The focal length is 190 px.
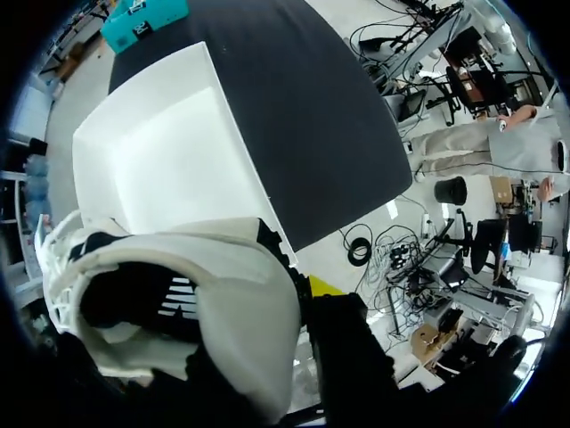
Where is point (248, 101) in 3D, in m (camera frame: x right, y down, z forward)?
(-0.090, -0.225, 0.343)

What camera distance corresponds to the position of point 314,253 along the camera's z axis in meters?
1.18

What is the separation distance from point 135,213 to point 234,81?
0.36 m

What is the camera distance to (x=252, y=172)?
1.129ft

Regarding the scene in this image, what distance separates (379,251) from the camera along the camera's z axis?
1277 mm

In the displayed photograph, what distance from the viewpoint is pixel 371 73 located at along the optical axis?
1.00 metres

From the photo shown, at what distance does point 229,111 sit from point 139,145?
0.718 ft

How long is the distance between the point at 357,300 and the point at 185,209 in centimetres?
34.0

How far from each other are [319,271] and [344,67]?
113.6cm

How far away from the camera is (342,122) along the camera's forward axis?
38.5 centimetres

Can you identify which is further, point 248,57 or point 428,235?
point 428,235

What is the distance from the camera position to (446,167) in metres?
1.04

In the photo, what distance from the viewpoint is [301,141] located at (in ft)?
1.20

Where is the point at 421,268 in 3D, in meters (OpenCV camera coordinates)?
(1.066, 0.500, 1.209)

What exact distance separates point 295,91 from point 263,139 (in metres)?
0.14

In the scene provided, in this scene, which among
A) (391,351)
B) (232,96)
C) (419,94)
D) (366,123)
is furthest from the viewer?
(391,351)

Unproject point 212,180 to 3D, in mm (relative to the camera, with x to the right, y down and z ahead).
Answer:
(-150, -52, 332)

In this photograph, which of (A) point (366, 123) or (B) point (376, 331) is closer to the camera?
(A) point (366, 123)

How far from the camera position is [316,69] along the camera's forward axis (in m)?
0.37

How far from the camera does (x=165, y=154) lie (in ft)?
1.01

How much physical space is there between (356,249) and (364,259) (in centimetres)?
11.6

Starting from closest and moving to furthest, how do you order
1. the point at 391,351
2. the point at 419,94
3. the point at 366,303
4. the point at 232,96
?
the point at 232,96
the point at 419,94
the point at 366,303
the point at 391,351

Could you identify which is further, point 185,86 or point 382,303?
point 382,303
